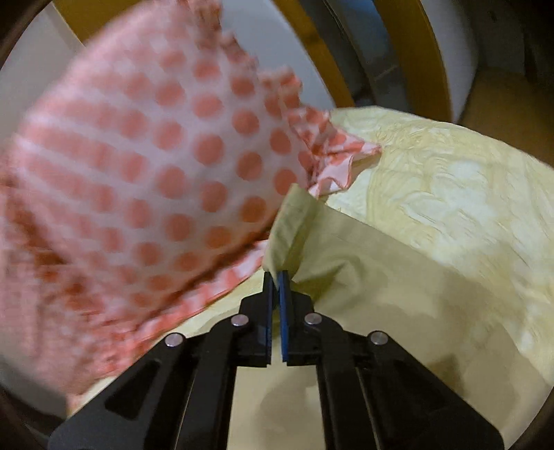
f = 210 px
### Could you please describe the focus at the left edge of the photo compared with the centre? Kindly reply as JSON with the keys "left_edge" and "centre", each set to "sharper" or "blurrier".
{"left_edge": "blurrier", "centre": "sharper"}

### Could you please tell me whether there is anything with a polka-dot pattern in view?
Yes, there is a pink item with a polka-dot pattern in view.

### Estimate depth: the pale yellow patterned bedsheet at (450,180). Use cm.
12.9 cm

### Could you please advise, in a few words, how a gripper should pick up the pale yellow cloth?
Pinch a raised fold and lift gently.

